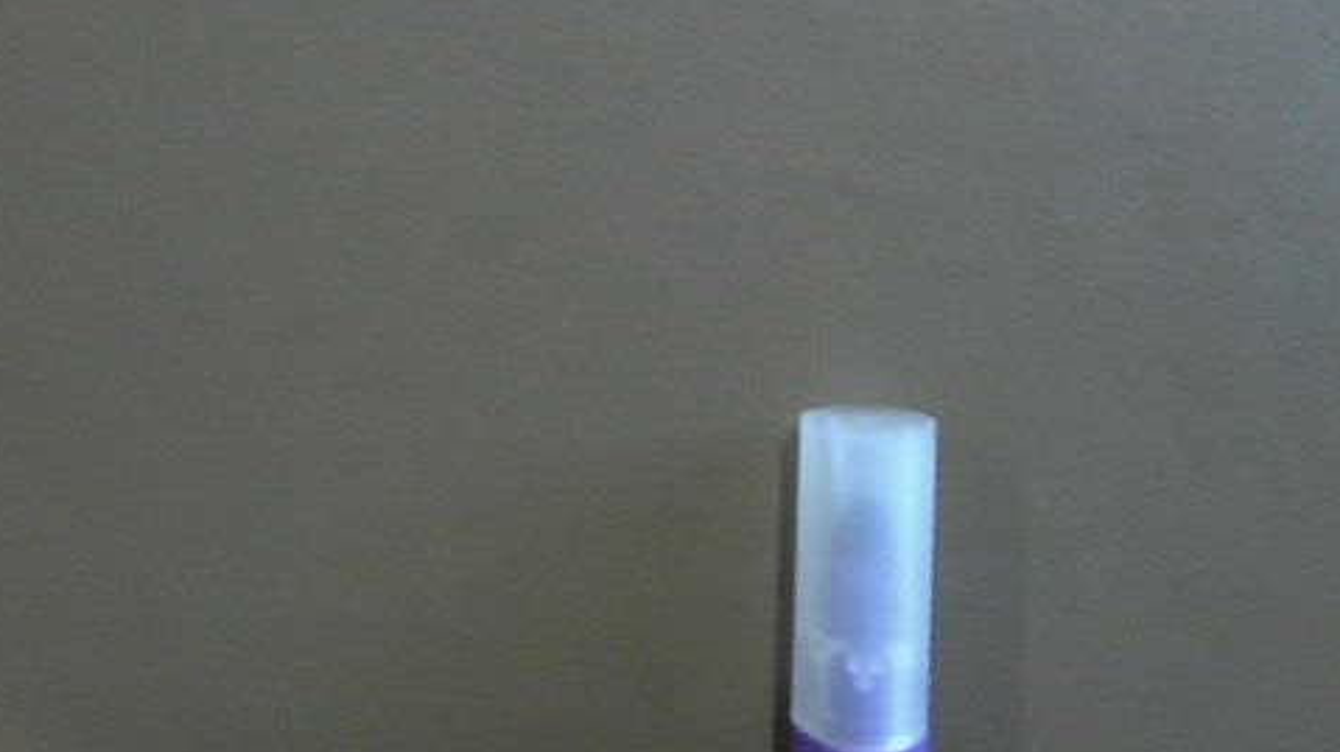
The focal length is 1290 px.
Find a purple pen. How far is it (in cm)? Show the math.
Location: (860, 638)
Edge pixels: (792, 634), (929, 638)
Size in pixels = √((929 − 792)² + (638 − 634)²) = 137 px
Physical size ≈ 1.5 cm
Depth = focal length × physical size / size in pixels = 1290 × 1.5 / 137 = 14.1 cm
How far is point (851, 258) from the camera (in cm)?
15.5
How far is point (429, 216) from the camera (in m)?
0.153
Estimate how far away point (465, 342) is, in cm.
15.3
